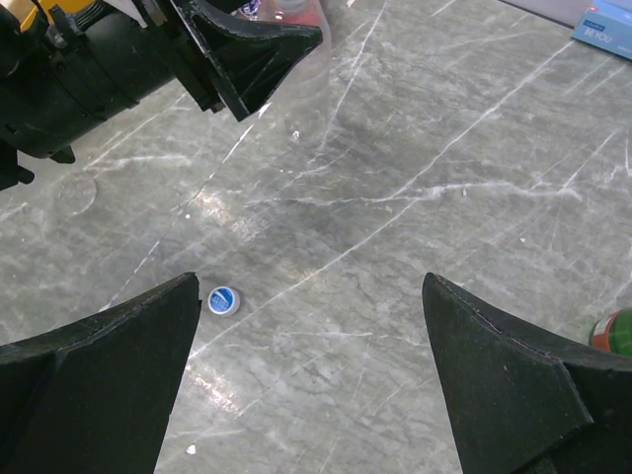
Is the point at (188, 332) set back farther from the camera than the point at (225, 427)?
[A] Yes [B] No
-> [B]
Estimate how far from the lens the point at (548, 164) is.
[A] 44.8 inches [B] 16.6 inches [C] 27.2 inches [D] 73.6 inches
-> [B]
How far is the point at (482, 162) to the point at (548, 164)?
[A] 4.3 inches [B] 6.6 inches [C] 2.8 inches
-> [C]
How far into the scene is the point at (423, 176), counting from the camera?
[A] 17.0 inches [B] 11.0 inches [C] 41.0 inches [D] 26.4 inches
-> [A]
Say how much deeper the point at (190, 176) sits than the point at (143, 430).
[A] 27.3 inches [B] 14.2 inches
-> [B]
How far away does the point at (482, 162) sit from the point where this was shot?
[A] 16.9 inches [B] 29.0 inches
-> [A]
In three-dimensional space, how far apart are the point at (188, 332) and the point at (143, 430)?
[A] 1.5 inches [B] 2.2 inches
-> [A]
